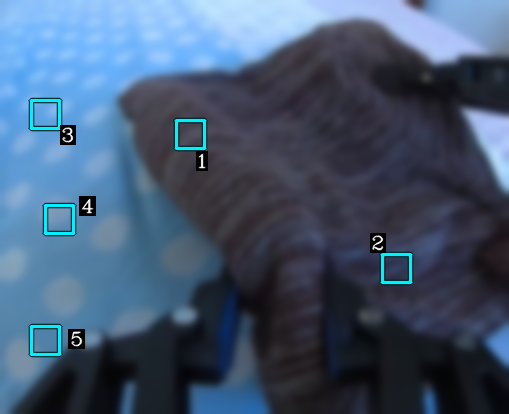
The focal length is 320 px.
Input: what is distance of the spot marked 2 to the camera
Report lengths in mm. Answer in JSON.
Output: {"answer_mm": 140}
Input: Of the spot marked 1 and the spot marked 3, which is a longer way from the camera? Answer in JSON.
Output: {"answer": "spot marked 3"}
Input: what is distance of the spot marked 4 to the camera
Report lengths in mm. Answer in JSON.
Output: {"answer_mm": 208}
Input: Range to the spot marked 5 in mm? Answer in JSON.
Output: {"answer_mm": 153}
